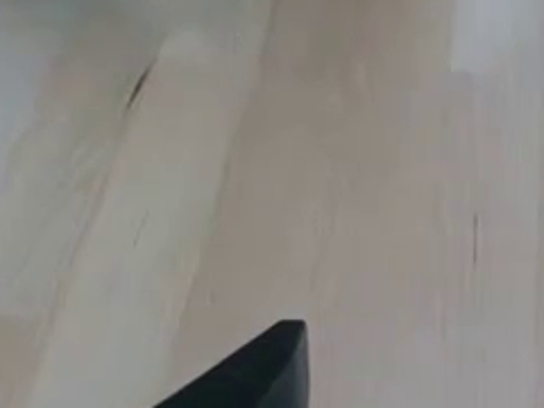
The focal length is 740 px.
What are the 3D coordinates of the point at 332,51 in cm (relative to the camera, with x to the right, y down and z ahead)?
(3.1, -7.6, 37.1)

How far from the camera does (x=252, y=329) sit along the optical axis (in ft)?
0.958

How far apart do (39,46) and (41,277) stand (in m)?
0.127

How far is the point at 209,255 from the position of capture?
1.019 ft

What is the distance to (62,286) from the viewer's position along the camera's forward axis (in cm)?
30.6

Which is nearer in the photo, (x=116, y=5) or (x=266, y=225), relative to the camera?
(x=266, y=225)

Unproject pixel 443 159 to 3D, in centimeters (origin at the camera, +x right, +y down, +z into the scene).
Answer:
(7.9, -2.0, 33.3)

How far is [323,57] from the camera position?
0.368m

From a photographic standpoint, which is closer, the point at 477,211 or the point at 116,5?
the point at 477,211

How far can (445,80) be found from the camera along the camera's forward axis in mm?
359

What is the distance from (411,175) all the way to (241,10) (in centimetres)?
13.0

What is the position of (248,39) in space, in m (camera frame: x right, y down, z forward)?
(-0.010, -0.081, 0.376)

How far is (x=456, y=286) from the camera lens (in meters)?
0.297

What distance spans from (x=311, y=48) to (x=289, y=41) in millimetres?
12

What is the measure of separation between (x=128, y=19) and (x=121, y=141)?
7.7cm

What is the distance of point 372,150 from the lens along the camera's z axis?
33.7cm

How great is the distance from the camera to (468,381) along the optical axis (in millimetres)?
275

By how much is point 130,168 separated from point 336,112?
9.7 cm

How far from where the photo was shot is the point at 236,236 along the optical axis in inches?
12.40

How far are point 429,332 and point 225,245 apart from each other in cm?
9.2
